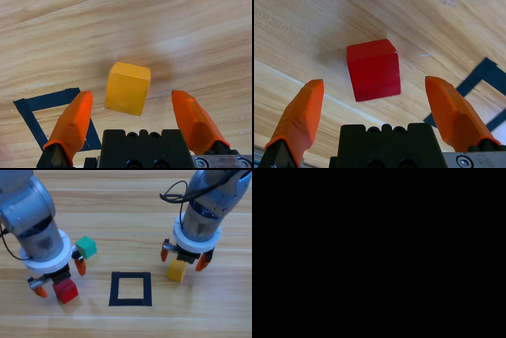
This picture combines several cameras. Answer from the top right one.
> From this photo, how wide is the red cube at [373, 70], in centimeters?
around 3.9 cm
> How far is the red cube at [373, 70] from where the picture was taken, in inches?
around 5.4 in
